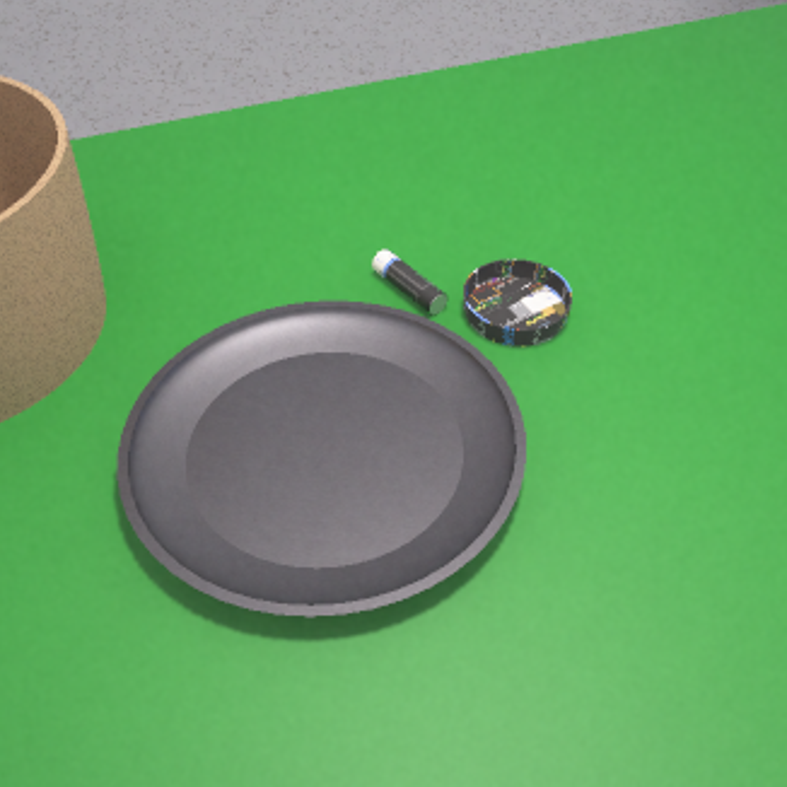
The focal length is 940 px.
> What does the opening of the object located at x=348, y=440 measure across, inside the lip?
17.8 centimetres.
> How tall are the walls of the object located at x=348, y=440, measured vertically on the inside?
1.1 centimetres.
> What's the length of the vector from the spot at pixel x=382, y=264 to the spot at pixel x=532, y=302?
8.7 centimetres.
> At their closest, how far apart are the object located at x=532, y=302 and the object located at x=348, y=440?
1.8 centimetres.
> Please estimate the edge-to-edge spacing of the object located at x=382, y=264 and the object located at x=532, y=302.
0.8 centimetres.
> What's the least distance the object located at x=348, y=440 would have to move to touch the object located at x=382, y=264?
1.5 centimetres.
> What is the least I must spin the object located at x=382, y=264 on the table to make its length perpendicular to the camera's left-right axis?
39 degrees.
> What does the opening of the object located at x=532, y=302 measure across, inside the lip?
5.7 centimetres.
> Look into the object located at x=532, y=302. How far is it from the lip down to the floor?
1.1 centimetres.
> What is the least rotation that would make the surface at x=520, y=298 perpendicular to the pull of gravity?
0 degrees.
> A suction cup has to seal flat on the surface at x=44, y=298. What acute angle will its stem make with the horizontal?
1 degree.
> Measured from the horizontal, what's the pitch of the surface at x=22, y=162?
89 degrees.
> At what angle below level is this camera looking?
47 degrees.
